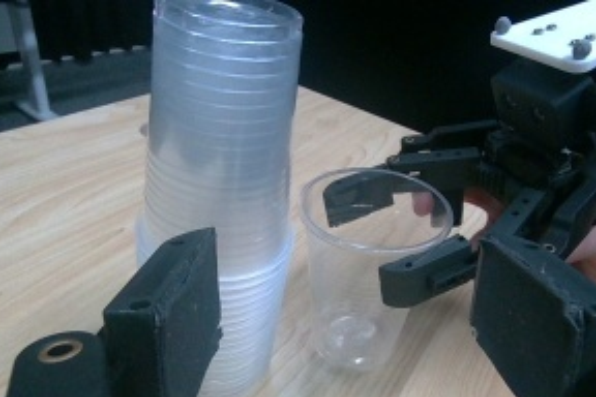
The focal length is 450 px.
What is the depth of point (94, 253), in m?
0.31
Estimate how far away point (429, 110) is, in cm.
94.0
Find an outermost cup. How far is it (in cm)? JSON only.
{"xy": [383, 232], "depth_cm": 24.3}
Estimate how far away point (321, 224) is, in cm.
23.9
